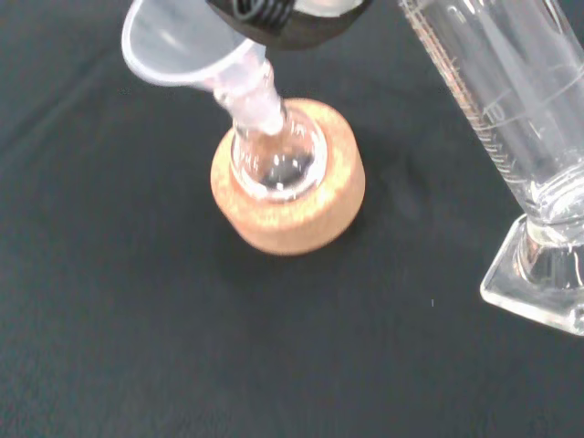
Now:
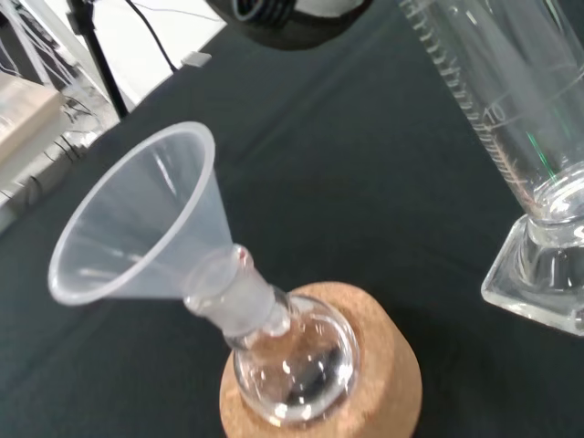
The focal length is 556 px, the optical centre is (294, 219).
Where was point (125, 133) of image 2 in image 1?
out of view
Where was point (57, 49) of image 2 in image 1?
out of view
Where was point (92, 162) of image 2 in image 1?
out of view
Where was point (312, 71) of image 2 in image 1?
out of view
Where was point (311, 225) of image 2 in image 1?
hidden
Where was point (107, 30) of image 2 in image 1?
out of view
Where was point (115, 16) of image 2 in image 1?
out of view
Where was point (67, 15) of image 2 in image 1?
out of view
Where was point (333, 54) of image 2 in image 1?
out of view
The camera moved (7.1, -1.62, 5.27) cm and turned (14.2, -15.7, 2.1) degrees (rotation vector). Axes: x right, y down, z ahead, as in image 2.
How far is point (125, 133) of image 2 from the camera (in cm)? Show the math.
In image 1: out of view, so can't triangulate
Depth ≈ 56.9 cm
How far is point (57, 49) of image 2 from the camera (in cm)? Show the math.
In image 1: out of view, so can't triangulate
Depth ≈ 287.0 cm
